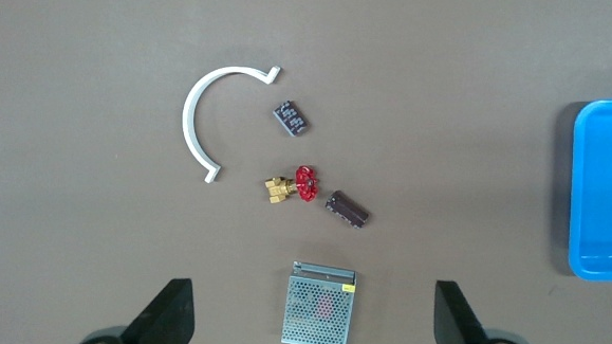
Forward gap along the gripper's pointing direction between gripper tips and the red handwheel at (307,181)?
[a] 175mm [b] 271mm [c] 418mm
[c] 418mm

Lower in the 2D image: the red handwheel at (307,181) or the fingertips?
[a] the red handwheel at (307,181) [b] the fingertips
[b] the fingertips

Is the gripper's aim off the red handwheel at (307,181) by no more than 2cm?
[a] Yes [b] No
[b] No

